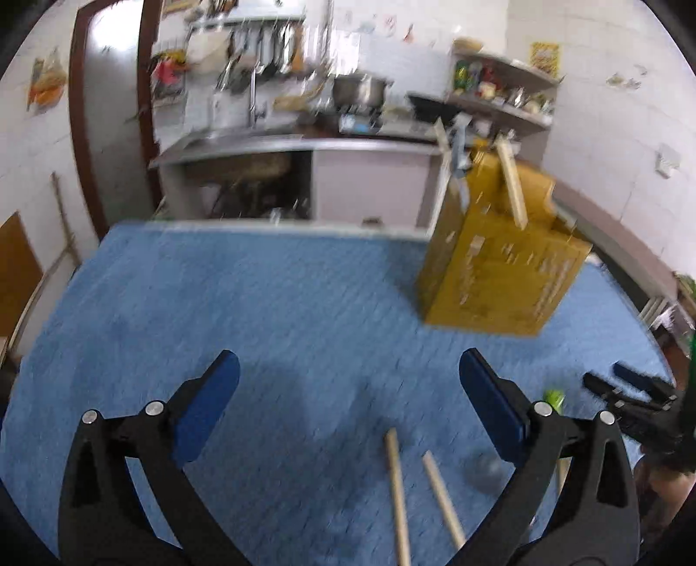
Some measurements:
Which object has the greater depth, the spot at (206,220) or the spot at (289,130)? the spot at (206,220)
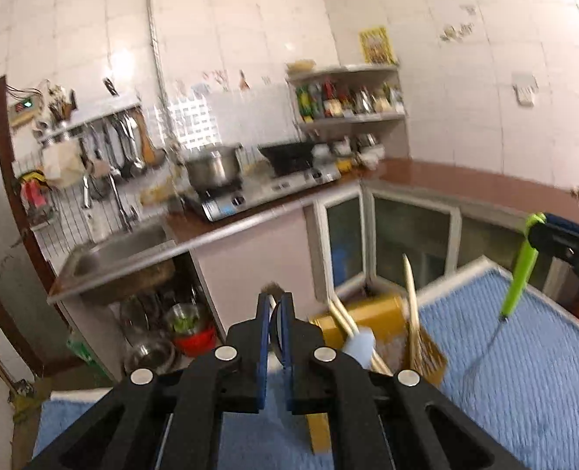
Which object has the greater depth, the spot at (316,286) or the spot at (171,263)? the spot at (316,286)
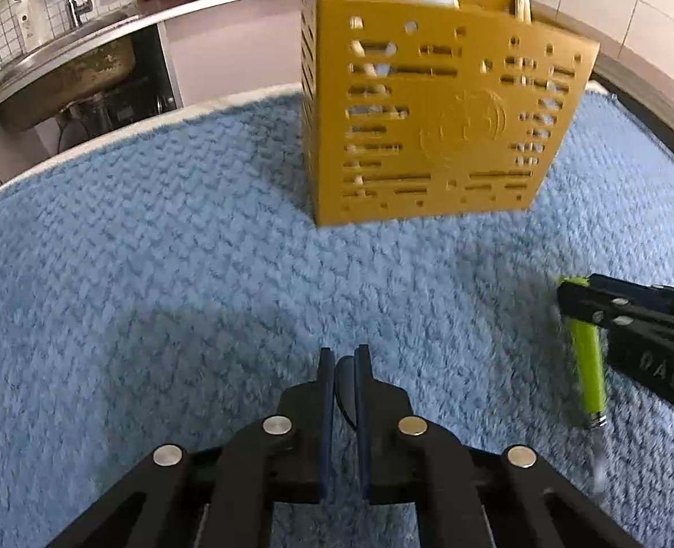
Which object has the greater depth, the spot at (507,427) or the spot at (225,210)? the spot at (225,210)
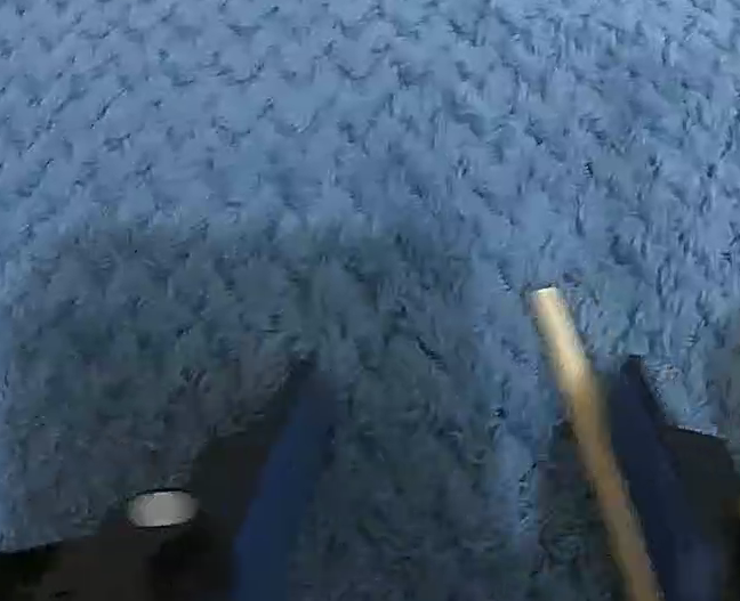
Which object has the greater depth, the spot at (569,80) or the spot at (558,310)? the spot at (569,80)
